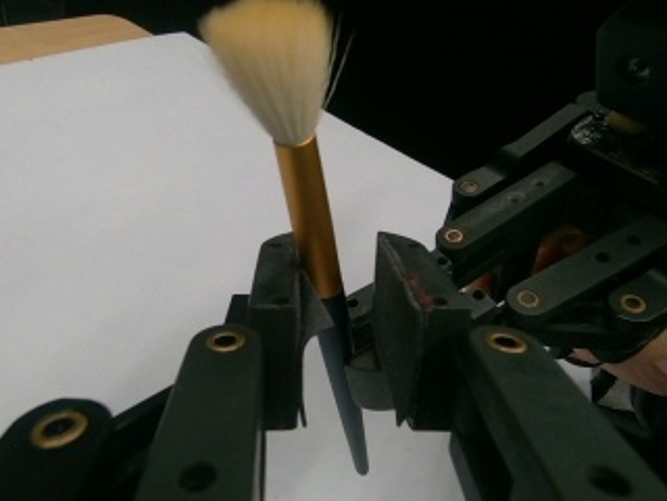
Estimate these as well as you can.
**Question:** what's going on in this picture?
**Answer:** a dark robot gripper has its jaws around a soft-bristled brush over a white surface, with another dark jointed mechanism off to the right.

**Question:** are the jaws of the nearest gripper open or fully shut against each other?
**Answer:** open, with a gap between them

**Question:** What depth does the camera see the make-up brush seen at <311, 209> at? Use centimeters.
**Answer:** 9.4

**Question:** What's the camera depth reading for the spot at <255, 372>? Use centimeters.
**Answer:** 6.2

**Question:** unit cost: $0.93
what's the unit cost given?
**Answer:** the unit cost is $0.93.

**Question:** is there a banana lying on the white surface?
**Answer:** no, there's no banana on it.

